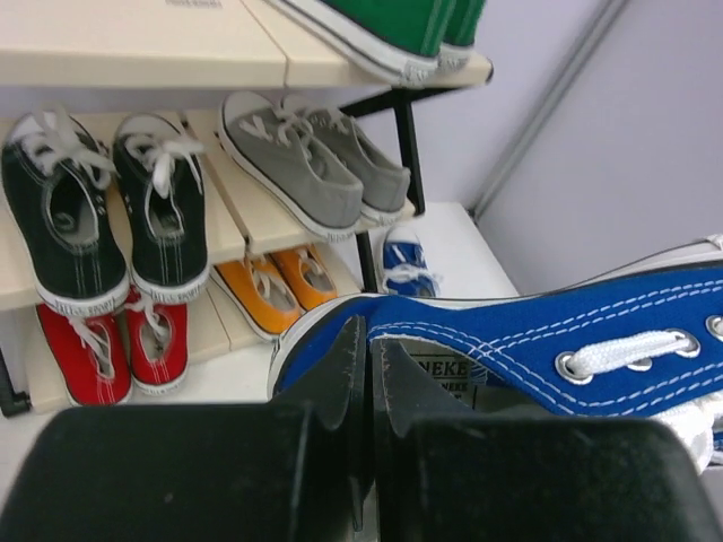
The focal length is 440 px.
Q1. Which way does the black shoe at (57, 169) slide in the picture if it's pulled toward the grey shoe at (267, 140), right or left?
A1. Right.

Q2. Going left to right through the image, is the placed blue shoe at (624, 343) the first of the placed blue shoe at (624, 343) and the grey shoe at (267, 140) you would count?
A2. No.

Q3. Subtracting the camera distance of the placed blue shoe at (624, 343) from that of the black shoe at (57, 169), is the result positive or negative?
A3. Positive.

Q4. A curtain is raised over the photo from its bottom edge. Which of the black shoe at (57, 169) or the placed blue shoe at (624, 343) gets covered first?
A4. The placed blue shoe.

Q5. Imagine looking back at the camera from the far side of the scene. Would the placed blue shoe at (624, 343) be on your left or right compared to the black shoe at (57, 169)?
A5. Left.

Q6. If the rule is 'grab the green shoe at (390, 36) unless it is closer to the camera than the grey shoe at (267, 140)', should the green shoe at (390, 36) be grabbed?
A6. No.

